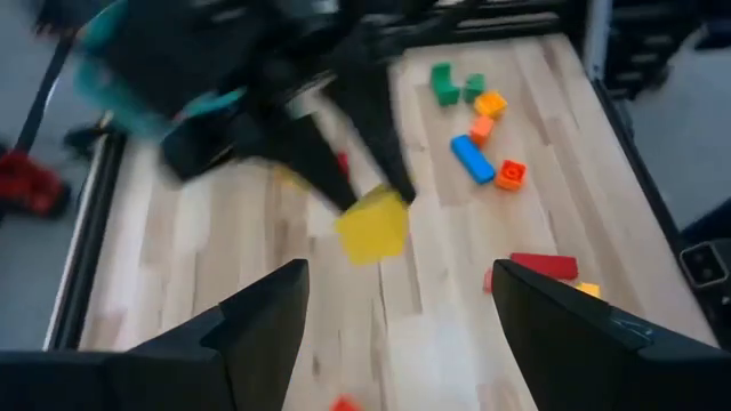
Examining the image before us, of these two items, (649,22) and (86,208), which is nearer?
(86,208)

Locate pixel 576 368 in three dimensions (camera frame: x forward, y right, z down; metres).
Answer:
(0.070, 0.039, 0.030)

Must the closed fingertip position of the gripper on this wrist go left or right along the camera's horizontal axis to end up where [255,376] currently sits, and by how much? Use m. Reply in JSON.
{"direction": "left", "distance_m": 0.032}

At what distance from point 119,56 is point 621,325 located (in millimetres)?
163

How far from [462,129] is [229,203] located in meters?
0.350

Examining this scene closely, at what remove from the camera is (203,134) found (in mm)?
195

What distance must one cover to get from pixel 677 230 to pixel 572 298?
52.2 cm

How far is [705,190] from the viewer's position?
1357 mm

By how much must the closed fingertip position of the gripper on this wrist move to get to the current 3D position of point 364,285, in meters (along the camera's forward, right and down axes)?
(0.340, -0.015, 0.074)

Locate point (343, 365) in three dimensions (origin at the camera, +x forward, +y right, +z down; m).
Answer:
(0.410, -0.028, 0.174)

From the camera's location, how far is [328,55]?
168 millimetres

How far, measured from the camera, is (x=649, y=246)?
1.506 ft

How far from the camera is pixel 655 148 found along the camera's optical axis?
144.3 cm

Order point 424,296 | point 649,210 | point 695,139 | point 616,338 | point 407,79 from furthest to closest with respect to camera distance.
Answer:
point 695,139, point 407,79, point 649,210, point 424,296, point 616,338

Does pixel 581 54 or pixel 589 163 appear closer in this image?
pixel 589 163

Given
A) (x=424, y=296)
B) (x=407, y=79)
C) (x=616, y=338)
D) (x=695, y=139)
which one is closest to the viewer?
(x=616, y=338)

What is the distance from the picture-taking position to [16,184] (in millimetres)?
1263

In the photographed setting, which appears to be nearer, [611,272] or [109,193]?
[611,272]

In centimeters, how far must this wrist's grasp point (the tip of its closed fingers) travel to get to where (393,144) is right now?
9.3

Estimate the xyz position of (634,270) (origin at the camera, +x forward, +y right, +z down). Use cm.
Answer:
(44.7, 32.4, 7.4)

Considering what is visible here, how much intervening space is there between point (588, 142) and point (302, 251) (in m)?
0.434

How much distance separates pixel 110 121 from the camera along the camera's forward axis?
541 millimetres

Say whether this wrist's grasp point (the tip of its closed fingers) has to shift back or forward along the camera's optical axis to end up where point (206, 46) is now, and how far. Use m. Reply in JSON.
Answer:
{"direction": "forward", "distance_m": 0.021}

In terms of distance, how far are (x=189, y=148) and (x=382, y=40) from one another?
0.116m

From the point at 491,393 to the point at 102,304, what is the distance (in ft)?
1.535

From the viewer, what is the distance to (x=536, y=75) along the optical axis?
1.939ft

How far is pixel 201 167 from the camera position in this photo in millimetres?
204
